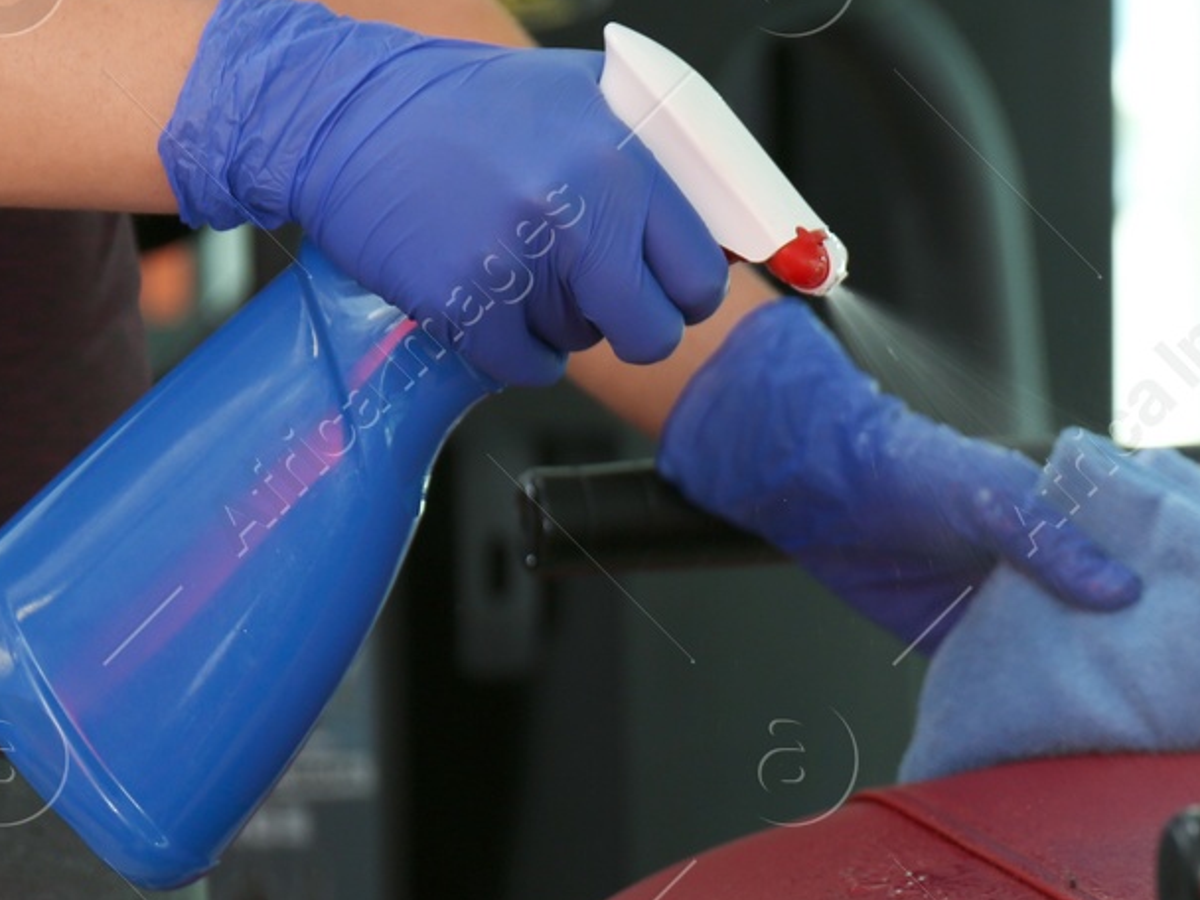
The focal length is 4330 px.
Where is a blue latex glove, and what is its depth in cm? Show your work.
Position in the image: (443, 182)
Endpoints: (190, 70), (713, 302)
Size in the image = √((713 − 190)² + (302 − 70)²) = 572 px
Actual size ≈ 12.6 cm
Depth = focal length × actual size ÷ size in the image = 4330 × 12.6 ÷ 572 = 95.4 cm
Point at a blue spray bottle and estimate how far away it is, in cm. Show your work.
Position in the image: (269, 520)
Endpoints: (10, 754), (723, 103)
Size in the image = √((723 − 10)² + (754 − 103)²) = 965 px
Actual size ≈ 21.6 cm
Depth = focal length × actual size ÷ size in the image = 4330 × 21.6 ÷ 965 = 96.9 cm
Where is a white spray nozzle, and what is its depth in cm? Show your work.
Position in the image: (717, 164)
Endpoints: (606, 24), (831, 291)
Size in the image = √((831 − 606)² + (291 − 24)²) = 349 px
Actual size ≈ 7.5 cm
Depth = focal length × actual size ÷ size in the image = 4330 × 7.5 ÷ 349 = 93.1 cm
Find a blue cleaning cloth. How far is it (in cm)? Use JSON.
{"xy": [1147, 646], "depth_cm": 108.8}
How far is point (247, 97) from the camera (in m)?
0.970
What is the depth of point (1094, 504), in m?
1.104
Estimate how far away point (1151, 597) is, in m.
1.091
